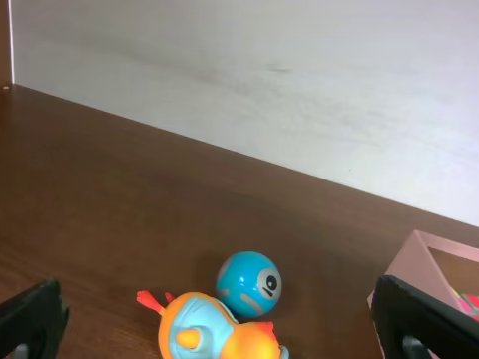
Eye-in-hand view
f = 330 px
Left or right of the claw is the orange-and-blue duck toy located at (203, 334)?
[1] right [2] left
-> [2] left
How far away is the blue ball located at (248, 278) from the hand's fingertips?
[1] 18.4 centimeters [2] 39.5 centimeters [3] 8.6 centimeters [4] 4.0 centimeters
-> [1] 18.4 centimeters
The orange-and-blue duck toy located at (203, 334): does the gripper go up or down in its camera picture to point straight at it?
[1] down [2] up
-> [1] down
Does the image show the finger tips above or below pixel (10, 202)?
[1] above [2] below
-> [2] below
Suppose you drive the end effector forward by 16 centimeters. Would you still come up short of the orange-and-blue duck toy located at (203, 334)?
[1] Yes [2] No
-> [2] No
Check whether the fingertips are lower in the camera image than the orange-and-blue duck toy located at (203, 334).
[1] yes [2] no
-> [2] no
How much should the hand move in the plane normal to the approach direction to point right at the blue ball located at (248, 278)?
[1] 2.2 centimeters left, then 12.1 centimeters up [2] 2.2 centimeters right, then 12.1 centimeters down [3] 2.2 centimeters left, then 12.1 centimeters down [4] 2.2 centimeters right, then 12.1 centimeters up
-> [2] 2.2 centimeters right, then 12.1 centimeters down
